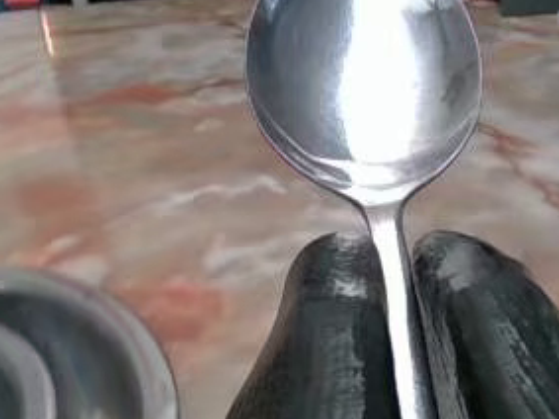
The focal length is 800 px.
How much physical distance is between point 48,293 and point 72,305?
0.01 m

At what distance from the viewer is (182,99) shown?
0.53 metres

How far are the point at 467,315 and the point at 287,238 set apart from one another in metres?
0.26

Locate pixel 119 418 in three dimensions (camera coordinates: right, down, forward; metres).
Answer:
(-0.036, 0.047, 0.183)

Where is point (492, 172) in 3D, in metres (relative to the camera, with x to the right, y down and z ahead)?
(0.102, -0.017, 0.377)

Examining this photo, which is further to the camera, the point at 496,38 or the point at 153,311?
the point at 496,38

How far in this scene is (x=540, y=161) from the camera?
0.38 m

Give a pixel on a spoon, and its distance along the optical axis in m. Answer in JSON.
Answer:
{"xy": [368, 83], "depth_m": 0.124}

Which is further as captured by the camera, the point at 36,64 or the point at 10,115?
the point at 36,64

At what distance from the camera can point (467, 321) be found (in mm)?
76

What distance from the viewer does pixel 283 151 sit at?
12.5cm

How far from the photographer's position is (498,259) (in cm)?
8.8

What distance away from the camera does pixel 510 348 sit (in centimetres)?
7.0

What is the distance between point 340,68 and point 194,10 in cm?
69.3

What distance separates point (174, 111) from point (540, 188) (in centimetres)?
24.6

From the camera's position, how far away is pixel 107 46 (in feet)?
2.27

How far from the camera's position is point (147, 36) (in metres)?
0.71

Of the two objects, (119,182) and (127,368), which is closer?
(127,368)
